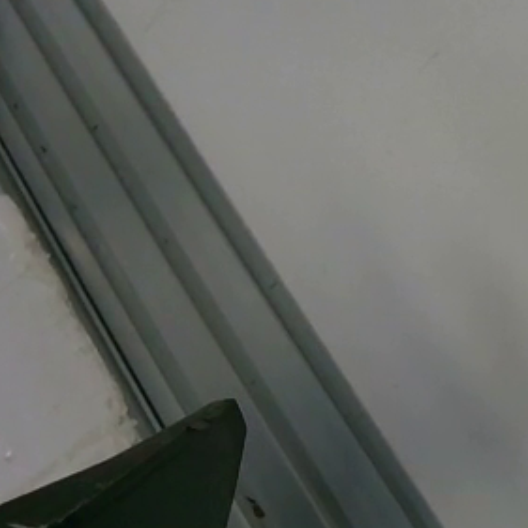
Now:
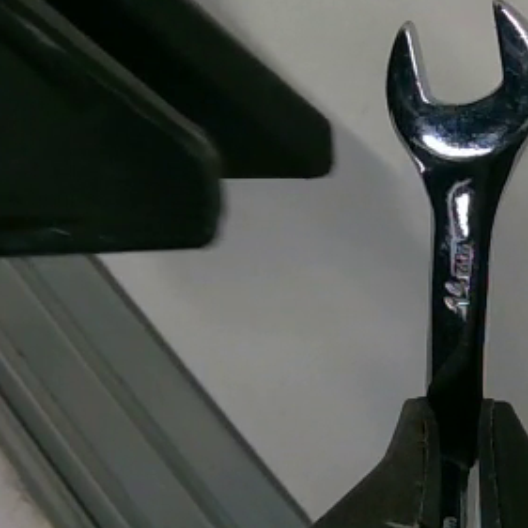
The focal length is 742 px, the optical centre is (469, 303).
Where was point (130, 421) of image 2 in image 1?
[175, 269]
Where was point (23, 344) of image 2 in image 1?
[84, 194]
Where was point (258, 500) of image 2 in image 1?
[281, 344]
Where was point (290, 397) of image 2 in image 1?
[332, 259]
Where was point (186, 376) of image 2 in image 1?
[238, 236]
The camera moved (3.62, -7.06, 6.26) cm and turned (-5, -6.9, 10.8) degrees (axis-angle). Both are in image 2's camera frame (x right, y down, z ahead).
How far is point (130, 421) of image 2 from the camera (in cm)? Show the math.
Match in image 1: (175, 269)
Lens distortion: small
Corrected for the turn = (175, 269) rotated by (5, 6.9, -10.8) degrees = (266, 252)
Disparity in y = 252 - 421 = -169 px
Pixels from centre = 252 - 303 = -51 px
Depth = (focal length * move down - pixels from centre * move ahead) / disparity = (742 * (-7.06) - (-51) * 6.26) / (-169) = (-5238.52 - (-319.26)) / (-169) = -4919.26 / (-169) = 29.1 cm
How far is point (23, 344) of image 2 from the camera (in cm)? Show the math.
Match in image 1: (84, 194)
Lens distortion: too large to triangulate
Depth ≈ 31.2 cm
